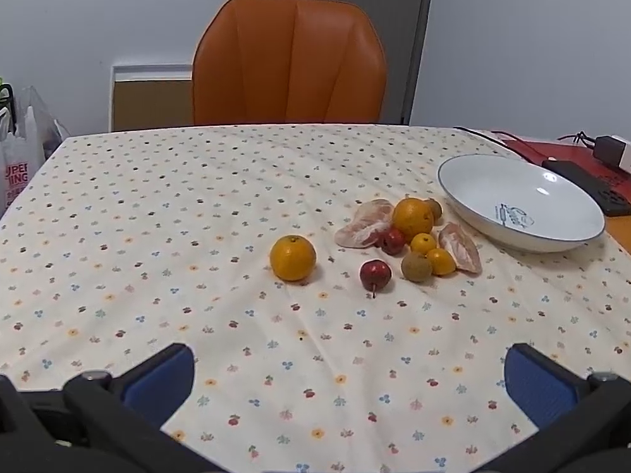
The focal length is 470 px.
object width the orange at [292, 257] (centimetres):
4
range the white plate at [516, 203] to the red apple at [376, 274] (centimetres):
27
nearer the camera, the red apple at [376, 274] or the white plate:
red apple
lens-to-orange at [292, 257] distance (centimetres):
39
